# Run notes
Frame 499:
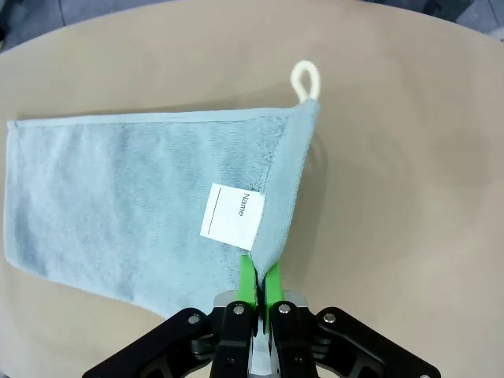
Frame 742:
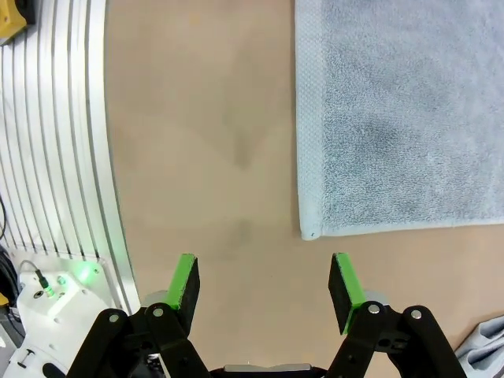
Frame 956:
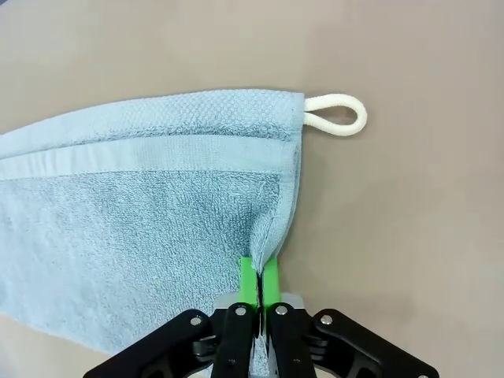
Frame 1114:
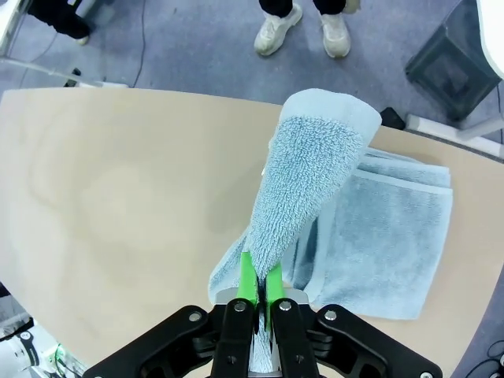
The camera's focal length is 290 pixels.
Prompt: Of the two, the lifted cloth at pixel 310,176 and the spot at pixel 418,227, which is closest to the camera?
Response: The closer one is the lifted cloth at pixel 310,176.

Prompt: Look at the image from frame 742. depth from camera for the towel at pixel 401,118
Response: About 17.7 cm.

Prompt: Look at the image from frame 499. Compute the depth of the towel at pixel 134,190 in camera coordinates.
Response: Close to 21.1 cm.

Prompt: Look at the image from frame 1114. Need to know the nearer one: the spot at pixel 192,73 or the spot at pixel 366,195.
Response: Going with the spot at pixel 366,195.

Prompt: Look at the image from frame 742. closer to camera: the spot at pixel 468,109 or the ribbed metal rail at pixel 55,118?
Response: The spot at pixel 468,109 sits closer.

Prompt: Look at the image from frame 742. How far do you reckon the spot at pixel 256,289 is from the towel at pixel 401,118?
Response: 17.6 cm

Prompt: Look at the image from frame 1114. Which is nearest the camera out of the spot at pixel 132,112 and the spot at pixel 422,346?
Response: The spot at pixel 422,346 is closer to the camera.

